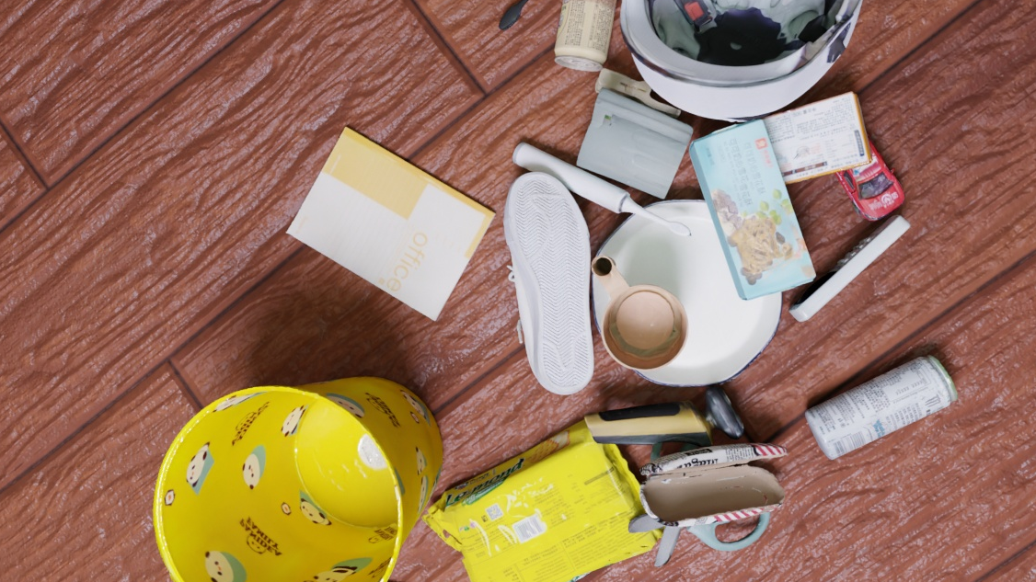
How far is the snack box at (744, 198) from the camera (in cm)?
86.7
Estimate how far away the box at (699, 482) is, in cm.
87.3
